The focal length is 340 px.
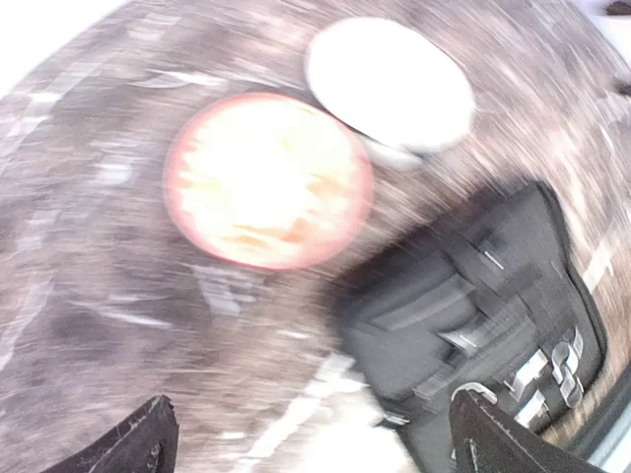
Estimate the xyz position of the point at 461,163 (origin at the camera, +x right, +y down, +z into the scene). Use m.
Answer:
(0.139, -0.067, 0.278)

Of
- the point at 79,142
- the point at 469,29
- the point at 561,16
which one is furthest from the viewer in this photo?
the point at 561,16

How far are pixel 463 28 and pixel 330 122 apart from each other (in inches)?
10.16

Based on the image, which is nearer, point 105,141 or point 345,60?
point 345,60

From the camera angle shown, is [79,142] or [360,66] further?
[79,142]

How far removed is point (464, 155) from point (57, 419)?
0.45 metres

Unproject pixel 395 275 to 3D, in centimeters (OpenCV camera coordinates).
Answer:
(6.3, 2.7, 23.5)

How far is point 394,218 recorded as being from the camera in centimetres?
26.6

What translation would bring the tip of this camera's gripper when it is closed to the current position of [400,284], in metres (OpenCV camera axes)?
(0.062, -0.022, 0.135)

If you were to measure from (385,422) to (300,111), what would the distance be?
23.9cm

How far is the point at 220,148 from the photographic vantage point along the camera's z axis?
221mm

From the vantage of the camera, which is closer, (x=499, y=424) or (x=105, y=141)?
(x=499, y=424)

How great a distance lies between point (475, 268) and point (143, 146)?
297 mm

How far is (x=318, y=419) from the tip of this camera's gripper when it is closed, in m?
0.16

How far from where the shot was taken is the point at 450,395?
230mm

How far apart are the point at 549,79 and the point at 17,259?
0.63m

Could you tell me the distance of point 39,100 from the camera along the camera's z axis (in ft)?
0.96

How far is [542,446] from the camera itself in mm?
53

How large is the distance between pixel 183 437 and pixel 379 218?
0.24 m

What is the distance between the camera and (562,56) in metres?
0.32

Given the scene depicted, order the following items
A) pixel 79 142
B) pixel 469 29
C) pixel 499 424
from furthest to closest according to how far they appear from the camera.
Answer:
1. pixel 469 29
2. pixel 79 142
3. pixel 499 424

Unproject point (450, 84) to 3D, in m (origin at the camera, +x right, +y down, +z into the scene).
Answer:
(0.111, -0.119, 0.228)

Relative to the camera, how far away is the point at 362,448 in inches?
8.95

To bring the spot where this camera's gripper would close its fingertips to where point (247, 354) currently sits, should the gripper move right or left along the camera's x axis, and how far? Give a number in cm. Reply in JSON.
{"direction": "left", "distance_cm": 4.7}

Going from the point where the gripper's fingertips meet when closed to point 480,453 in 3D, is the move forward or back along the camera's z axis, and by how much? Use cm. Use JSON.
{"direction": "back", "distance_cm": 1.8}

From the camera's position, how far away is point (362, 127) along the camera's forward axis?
0.22 meters

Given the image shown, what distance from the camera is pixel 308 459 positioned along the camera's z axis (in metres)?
0.23
